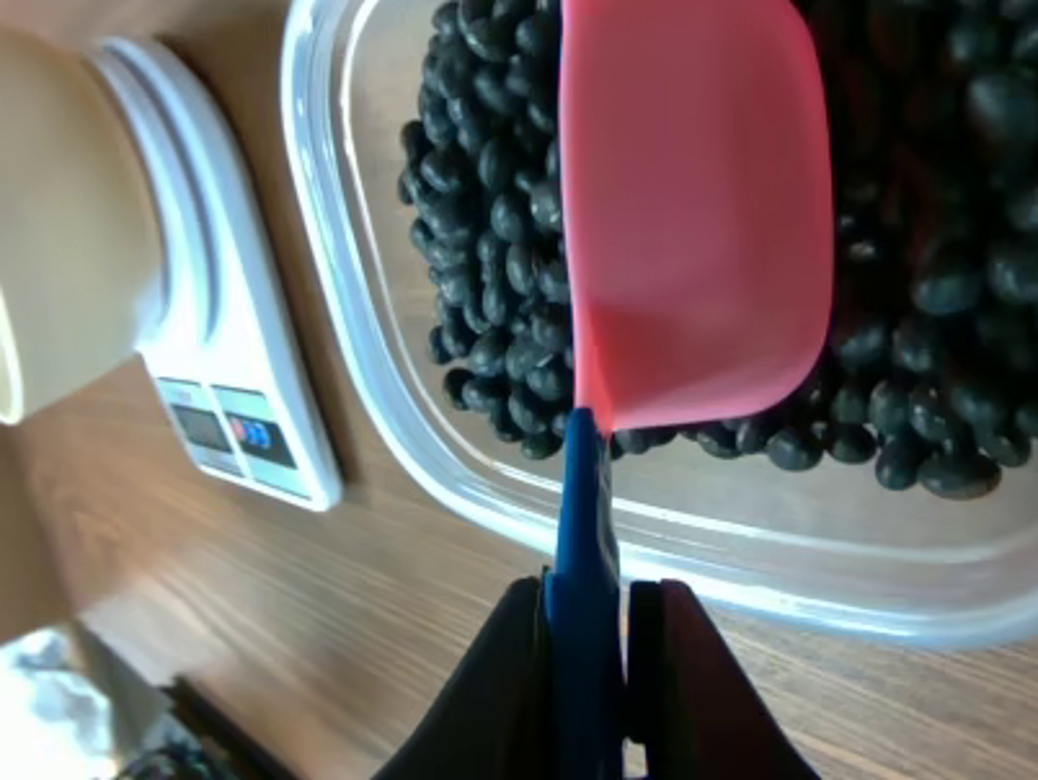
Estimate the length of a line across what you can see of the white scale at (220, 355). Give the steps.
True span ~ 21.4 cm
Edge pixels: (126, 39), (265, 494)
Span in pixels = sqrt((265 - 126)**2 + (494 - 39)**2) = 476 px
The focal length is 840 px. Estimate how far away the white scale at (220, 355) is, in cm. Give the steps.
Depth = focal length * true span / span in pixels = 840 * 21.4 / 476 = 37.8 cm
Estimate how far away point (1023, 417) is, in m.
0.113
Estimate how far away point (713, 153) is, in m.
0.110
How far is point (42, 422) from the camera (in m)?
0.819
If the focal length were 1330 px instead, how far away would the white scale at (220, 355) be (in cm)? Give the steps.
Depth = focal length * true span / span in pixels = 1330 * 21.4 / 476 = 59.8 cm
